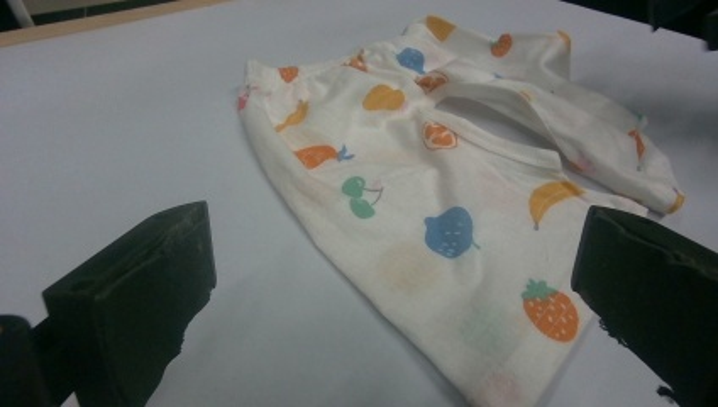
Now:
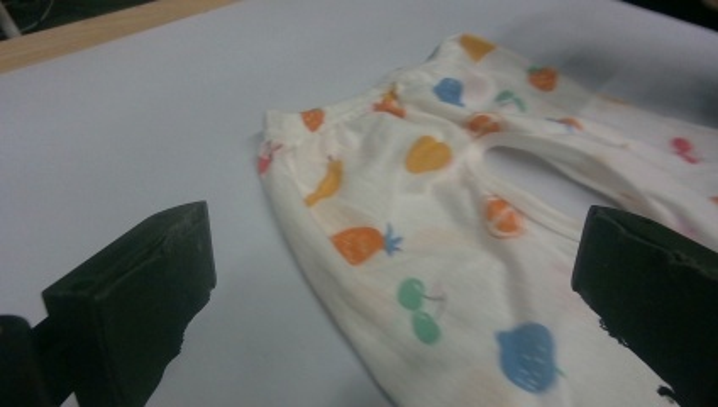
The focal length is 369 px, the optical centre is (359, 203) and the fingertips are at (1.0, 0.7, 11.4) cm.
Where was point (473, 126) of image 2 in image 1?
[427, 82]
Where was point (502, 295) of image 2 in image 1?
[433, 192]
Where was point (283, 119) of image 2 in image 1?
[262, 69]
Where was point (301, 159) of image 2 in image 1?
[275, 101]
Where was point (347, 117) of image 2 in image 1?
[318, 73]
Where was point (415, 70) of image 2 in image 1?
[382, 41]
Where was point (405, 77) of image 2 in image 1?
[372, 45]
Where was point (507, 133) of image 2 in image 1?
[452, 83]
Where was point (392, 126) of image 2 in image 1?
[353, 75]
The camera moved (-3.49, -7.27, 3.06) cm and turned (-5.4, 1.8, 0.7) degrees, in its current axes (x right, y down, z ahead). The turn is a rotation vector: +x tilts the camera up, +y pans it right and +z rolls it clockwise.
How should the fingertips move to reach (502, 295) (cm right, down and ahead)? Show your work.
Same point in image 1: (433, 192)
Lens distortion: small
With the camera's turn undone = (433, 192) rotated by (5.4, -1.8, -0.7) degrees = (421, 156)
Disparity in y = 156 - 295 = -139 px
Pixels from centre = 156 - 203 = -47 px
Depth = (focal length * move down - pixels from centre * move ahead) / disparity = (369 * (-7.27) - (-47) * 3.06) / (-139) = (-2682.63 - (-143.82)) / (-139) = -2538.81 / (-139) = 18.3 cm
Right of the camera = (x - centre x) * depth / focal length = (502 - 359) * 18.3 / 369 = 7.1 cm
Down from the camera = (y - centre y) * depth / focal length = (295 - 203) * 18.3 / 369 = 4.6 cm
Offset = (right, down, depth) - fingertips = (7.1, 4.6, 18.3) - (1.0, 0.7, 11.4) = (6.1, 3.9, 6.9) cm
Would the fingertips close on that exact spot? no
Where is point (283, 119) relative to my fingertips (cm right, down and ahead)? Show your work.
Same point in image 1: (262, 69)
Lens distortion: small
With the camera's turn undone = (262, 69) rotated by (5.4, -1.8, -0.7) degrees = (243, 28)
Disparity in y = 28 - 119 = -91 px
Pixels from centre = 28 - 203 = -175 px
Depth = (focal length * move down - pixels from centre * move ahead) / disparity = (369 * (-7.27) - (-175) * 3.06) / (-91) = (-2682.63 - (-535.5)) / (-91) = -2147.13 / (-91) = 23.6 cm
Right of the camera = (x - centre x) * depth / focal length = (283 - 359) * 23.6 / 369 = -4.9 cm
Down from the camera = (y - centre y) * depth / focal length = (119 - 203) * 23.6 / 369 = -5.4 cm
Offset = (right, down, depth) - fingertips = (-4.9, -5.4, 23.6) - (1.0, 0.7, 11.4) = (-5.9, -6.1, 12.2) cm
Would the fingertips close on that exact spot? no
